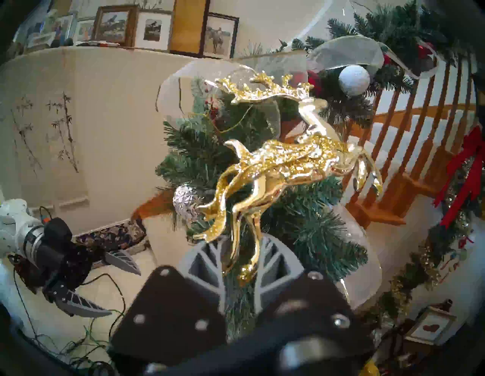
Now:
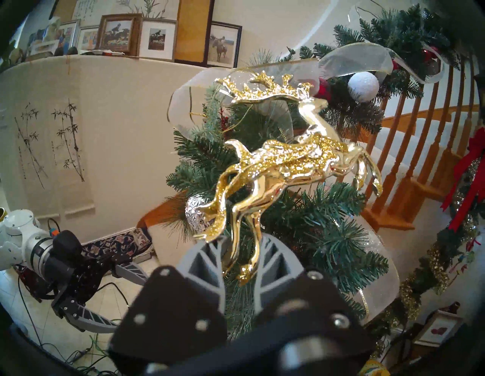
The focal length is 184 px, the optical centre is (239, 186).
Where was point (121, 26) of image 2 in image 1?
[117, 17]
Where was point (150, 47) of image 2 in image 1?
[145, 38]
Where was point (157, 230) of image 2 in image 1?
[151, 222]
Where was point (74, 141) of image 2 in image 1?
[68, 132]
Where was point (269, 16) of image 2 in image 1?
[267, 8]
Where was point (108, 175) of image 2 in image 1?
[102, 167]
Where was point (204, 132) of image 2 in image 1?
[190, 122]
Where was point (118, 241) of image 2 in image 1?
[112, 232]
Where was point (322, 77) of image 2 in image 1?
[313, 70]
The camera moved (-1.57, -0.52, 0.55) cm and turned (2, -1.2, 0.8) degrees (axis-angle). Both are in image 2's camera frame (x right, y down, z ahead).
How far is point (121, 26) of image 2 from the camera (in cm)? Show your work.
In image 1: (117, 17)
Lens distortion: too large to triangulate
Depth ≈ 105.8 cm
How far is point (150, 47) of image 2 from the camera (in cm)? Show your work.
In image 1: (145, 38)
Lens distortion: too large to triangulate
Depth ≈ 119.0 cm
